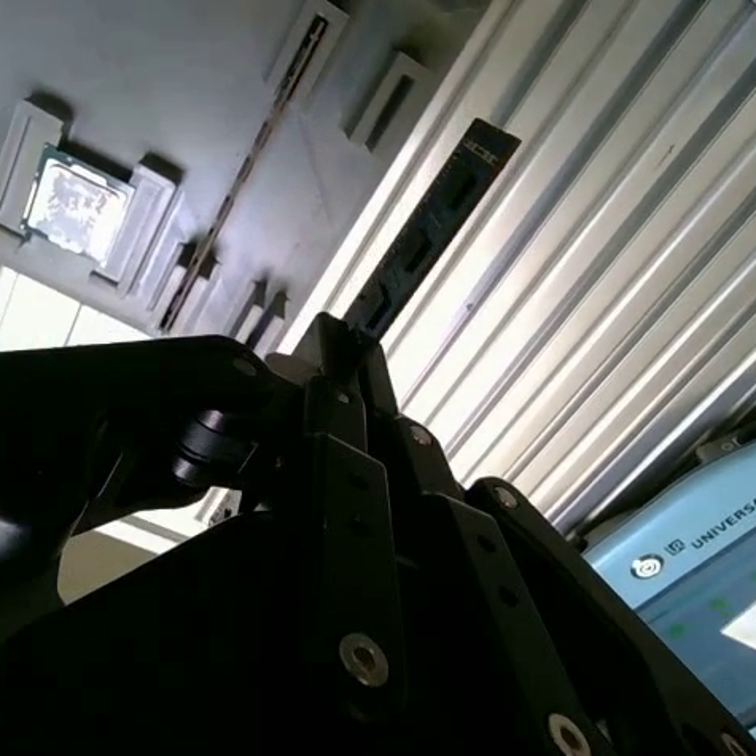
Q: closest to cam between the ram and the gray holder?
A: The ram.
Q: Camera-to-ribbed table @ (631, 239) range?
A: Around 0.280 meters.
